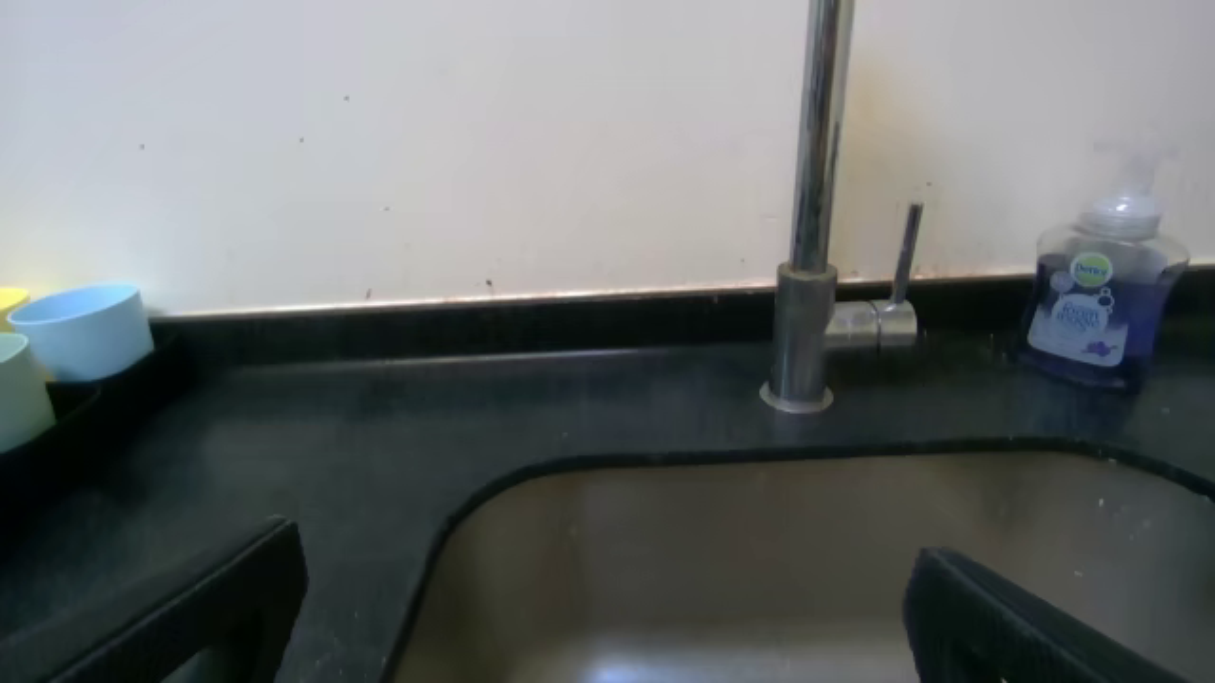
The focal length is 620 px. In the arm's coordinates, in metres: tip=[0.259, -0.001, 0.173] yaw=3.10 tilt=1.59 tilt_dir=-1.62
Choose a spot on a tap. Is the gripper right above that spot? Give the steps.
Tap: pixel (821, 325)
Where the gripper would land: below the image
Gap right in the image: about 0.121 m
Gap up in the image: about 0.285 m
Image right, in the arm's axes = (cos(yaw), sin(yaw)) = (cos(3.10), sin(3.10)) = (-0.999, 0.042)
Image up, in the arm's axes = (-sin(yaw), cos(yaw)) = (-0.042, -0.999)
Move = gap right * image right + gap up * image up = 0.121 * (-0.999, 0.042) + 0.285 * (-0.042, -0.999) = (-0.133, -0.280) m
Target = tip + move = (0.259, -0.001) + (-0.133, -0.280) = (0.126, -0.281) m
Length of the move = sqrt((-0.133)^2 + (-0.280)^2) = 0.310 m
Lined up (within 0.02 m)? 0.310 >= 0.02, so no
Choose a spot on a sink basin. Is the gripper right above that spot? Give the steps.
Sink basin: pixel (714, 572)
Where the gripper would land: below the image
Gap right in the image: about 0.045 m
Gap up in the image: about 0.234 m
Image right, in the arm's axes = (cos(yaw), sin(yaw)) = (cos(3.10), sin(3.10)) = (-0.999, 0.042)
Image up, in the arm's axes = (-sin(yaw), cos(yaw)) = (-0.042, -0.999)
Move = gap right * image right + gap up * image up = 0.045 * (-0.999, 0.042) + 0.234 * (-0.042, -0.999) = (-0.055, -0.232) m
Target = tip + move = (0.259, -0.001) + (-0.055, -0.232) = (0.204, -0.233) m
Length of the move = sqrt((-0.055)^2 + (-0.232)^2) = 0.238 m
Lined up (within 0.02 m)? 0.238 >= 0.02, so no
